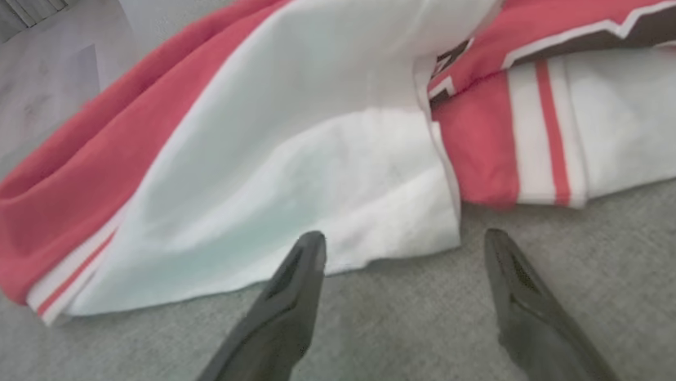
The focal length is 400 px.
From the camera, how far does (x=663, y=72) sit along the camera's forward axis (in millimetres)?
101

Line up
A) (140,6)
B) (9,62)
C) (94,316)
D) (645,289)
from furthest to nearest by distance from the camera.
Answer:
(9,62)
(140,6)
(94,316)
(645,289)

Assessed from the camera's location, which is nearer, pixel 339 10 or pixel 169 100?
pixel 339 10

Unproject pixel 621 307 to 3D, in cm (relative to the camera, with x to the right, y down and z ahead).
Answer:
(6.2, 2.6, 7.7)

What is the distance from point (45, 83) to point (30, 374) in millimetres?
2088

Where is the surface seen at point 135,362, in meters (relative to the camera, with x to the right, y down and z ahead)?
(-0.054, 0.047, 0.114)

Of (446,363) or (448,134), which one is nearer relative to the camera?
(446,363)

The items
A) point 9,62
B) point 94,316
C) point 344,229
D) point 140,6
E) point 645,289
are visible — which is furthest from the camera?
point 9,62

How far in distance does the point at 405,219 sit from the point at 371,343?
0.032m

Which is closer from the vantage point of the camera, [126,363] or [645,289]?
[645,289]

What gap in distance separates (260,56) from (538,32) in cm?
8.0

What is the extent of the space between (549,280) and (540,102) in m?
0.053

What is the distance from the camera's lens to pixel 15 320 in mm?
145

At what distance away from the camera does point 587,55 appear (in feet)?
0.361

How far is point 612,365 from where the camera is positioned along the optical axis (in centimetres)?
7.2

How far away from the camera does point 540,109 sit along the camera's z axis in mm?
108

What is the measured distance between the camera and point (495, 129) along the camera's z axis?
10.9cm

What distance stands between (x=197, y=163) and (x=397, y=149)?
57 millimetres

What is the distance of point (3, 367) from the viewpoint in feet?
0.434

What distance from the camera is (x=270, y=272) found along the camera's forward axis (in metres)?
0.114

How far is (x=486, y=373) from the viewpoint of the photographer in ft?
0.261

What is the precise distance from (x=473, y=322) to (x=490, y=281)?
0.034 ft

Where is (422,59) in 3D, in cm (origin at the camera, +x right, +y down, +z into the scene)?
(2.5, -4.0, 11.9)
